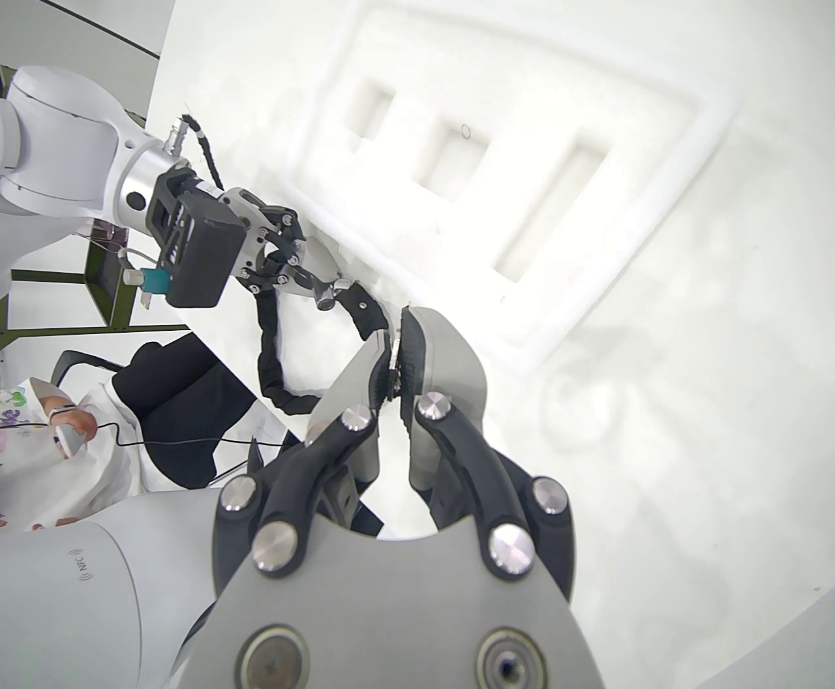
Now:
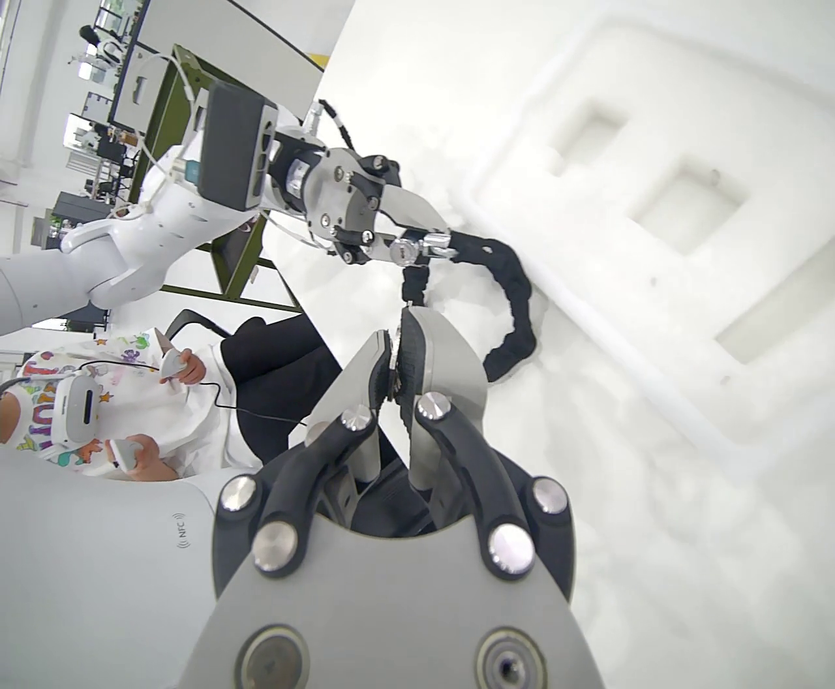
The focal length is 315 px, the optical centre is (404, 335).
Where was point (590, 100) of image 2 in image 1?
[367, 80]
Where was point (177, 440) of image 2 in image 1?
[87, 493]
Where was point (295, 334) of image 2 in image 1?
[191, 353]
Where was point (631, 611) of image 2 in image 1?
hidden
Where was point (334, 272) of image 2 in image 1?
hidden
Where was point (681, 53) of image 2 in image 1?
[428, 24]
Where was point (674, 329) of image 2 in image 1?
[458, 267]
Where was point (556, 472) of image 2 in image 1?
hidden
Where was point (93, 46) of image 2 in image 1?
out of view
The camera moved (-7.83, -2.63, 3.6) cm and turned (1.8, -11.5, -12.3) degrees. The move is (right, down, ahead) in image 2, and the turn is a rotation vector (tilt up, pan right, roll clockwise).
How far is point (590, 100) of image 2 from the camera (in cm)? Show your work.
In image 1: (367, 80)
Lens distortion: too large to triangulate
Depth by eye ≈ 23.2 cm
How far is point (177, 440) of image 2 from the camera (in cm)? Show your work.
In image 1: (87, 493)
Lens distortion: too large to triangulate
Depth by eye ≈ 76.7 cm
